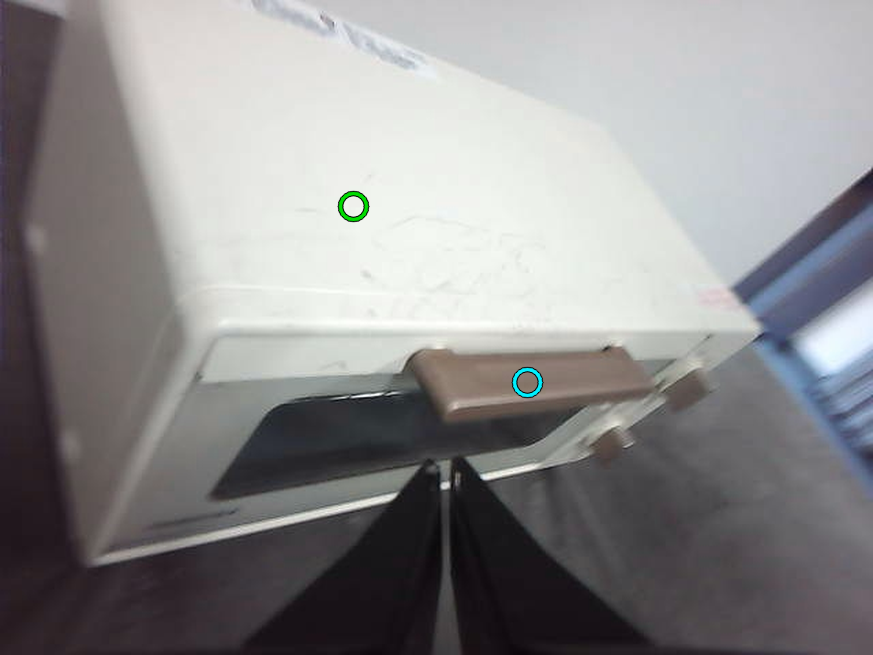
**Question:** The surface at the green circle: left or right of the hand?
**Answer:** Left.

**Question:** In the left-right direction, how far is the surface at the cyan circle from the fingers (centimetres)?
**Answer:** Right 3.2 cm.

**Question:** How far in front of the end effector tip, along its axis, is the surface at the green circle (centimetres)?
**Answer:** Roughly 11.8 cm.

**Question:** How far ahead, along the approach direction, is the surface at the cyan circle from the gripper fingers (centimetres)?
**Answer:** Roughly 10.9 cm.

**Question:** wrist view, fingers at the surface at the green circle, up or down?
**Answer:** Up.

